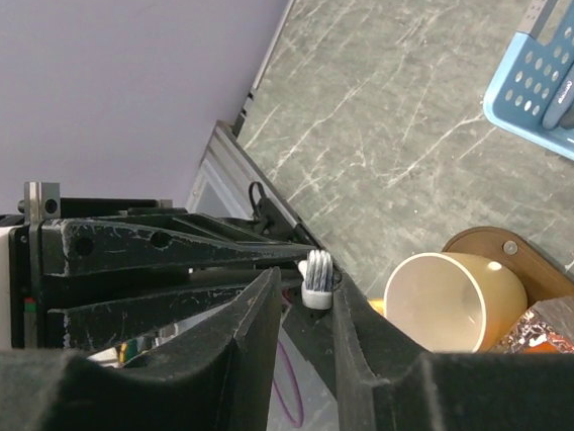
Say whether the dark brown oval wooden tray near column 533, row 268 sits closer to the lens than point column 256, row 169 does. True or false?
true
